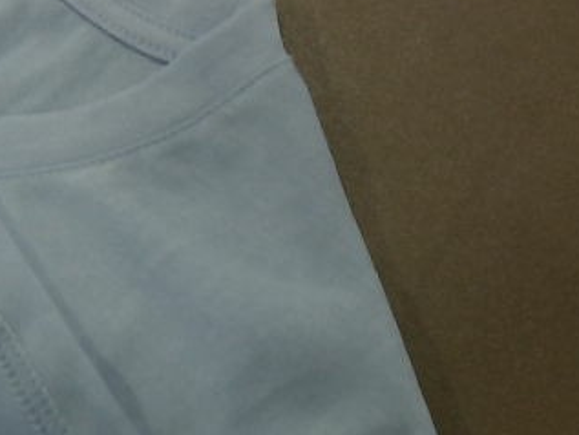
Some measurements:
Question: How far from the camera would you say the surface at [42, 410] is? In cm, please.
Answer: Depth: 18.6 centimeters.

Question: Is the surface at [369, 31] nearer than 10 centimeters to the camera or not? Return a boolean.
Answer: False

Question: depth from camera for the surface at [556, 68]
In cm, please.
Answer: The depth is 20.3 centimeters.

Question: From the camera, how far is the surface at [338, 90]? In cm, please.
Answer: The camera is 20.9 centimeters from the surface at [338, 90].

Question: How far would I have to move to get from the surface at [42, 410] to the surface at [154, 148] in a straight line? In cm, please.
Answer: The distance is about 6.9 centimeters.

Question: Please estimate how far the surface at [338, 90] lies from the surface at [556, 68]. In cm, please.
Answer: 5.0 centimeters or so.

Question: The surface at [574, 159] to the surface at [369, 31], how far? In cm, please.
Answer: Roughly 5.8 centimeters in a straight line.

